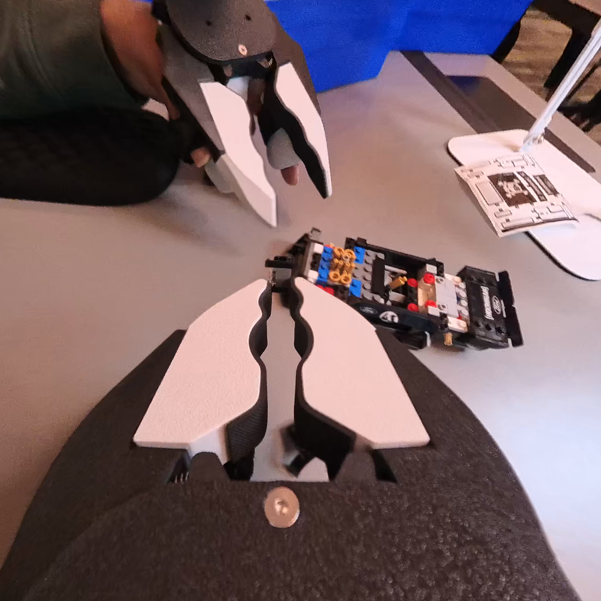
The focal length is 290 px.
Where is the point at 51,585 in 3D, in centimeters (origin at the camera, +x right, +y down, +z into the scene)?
(-3.5, 4.0, 3.9)

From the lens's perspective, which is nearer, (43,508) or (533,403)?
(43,508)

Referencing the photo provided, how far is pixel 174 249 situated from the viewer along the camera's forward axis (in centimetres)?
22.8

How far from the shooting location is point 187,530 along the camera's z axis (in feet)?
0.149

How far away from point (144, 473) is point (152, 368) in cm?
2.9

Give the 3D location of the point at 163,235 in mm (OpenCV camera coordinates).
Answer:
(-113, -53, 233)

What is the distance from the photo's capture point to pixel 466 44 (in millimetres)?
550

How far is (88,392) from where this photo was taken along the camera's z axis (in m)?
0.166

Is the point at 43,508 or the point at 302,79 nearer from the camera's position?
the point at 43,508

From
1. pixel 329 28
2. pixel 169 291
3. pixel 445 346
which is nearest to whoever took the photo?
pixel 169 291

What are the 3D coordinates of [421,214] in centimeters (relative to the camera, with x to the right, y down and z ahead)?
(12.0, -8.6, 30.6)

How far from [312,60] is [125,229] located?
0.964 feet

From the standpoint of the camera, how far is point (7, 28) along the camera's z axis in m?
0.196

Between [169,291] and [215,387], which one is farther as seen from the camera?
[169,291]

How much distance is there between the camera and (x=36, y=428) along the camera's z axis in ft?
0.497

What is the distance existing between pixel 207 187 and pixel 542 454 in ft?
1.069

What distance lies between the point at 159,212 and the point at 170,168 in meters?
0.046

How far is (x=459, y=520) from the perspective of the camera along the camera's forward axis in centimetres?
5.0

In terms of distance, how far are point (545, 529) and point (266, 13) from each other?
1.178 feet

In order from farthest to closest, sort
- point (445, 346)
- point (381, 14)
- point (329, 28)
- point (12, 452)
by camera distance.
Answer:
point (381, 14), point (329, 28), point (445, 346), point (12, 452)

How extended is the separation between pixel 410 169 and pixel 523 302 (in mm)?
181

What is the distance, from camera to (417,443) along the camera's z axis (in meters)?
0.065

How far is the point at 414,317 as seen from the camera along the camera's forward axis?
0.674 ft
